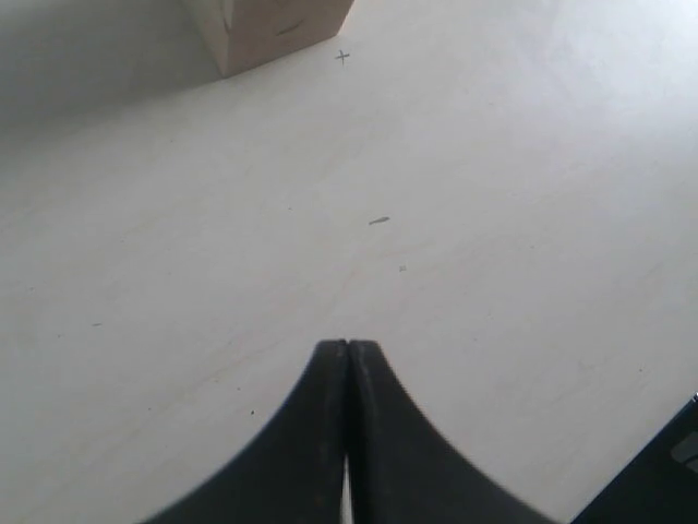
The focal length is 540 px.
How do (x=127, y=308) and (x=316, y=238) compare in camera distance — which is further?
(x=316, y=238)

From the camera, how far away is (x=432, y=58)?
35.6cm

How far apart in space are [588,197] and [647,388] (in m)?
0.13

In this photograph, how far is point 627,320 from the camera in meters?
0.36

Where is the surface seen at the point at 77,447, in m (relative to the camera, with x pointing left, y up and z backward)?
(0.132, -0.102, -0.265)

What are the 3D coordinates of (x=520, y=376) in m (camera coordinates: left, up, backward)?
(-0.108, -0.086, -0.335)

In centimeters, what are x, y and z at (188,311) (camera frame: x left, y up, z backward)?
(8.5, -4.0, -28.9)

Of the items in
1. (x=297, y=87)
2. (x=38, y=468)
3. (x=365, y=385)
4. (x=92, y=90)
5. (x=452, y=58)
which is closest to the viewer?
(x=365, y=385)

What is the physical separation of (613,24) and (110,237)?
377 mm

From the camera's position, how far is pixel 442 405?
0.32 meters

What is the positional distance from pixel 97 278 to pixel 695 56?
1.483 ft

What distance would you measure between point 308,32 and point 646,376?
308 millimetres

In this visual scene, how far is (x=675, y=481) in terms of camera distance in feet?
1.16

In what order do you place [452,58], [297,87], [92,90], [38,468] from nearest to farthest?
[38,468]
[92,90]
[297,87]
[452,58]

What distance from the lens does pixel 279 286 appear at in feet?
1.00

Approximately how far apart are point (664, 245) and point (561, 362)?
0.12 meters

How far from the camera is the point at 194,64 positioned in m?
0.31

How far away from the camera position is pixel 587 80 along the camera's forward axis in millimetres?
387

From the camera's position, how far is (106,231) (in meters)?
0.28

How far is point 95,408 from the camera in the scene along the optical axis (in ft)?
0.89

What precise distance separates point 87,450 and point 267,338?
101 millimetres

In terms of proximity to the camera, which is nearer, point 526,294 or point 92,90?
point 92,90

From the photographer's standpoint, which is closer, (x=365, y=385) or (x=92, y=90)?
(x=365, y=385)
